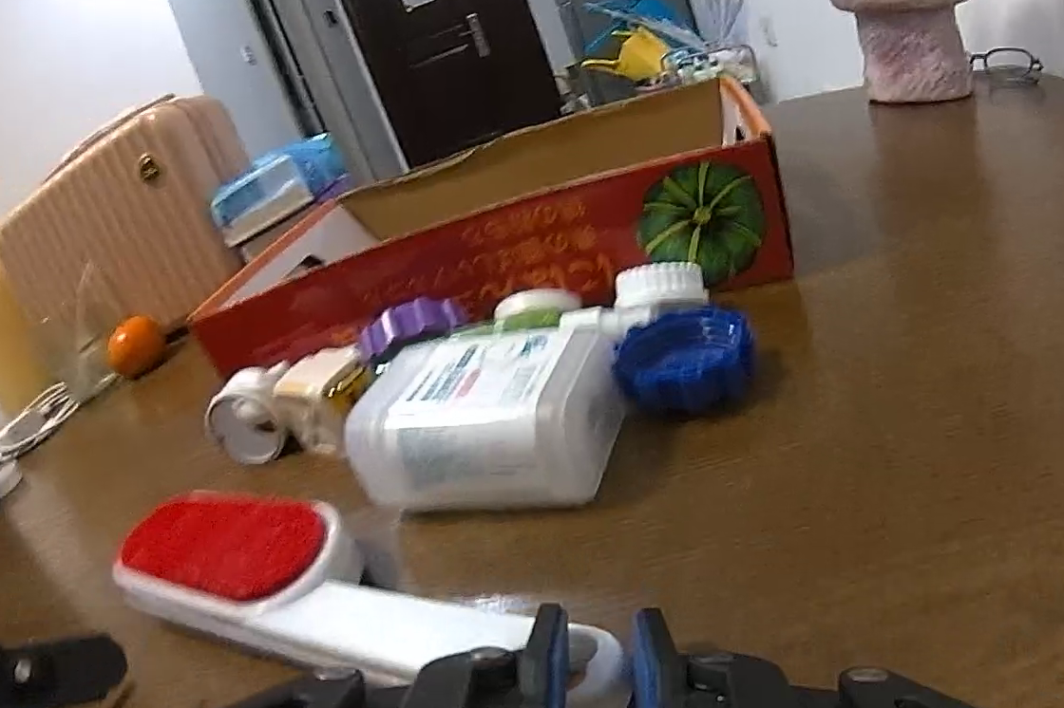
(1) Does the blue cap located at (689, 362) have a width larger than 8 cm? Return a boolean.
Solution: False
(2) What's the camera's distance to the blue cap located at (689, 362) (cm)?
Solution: 24.4 cm.
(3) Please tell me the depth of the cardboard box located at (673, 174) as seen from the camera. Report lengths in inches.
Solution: 11.1 in.
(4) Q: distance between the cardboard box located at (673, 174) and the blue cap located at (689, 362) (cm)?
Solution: 9.6 cm.
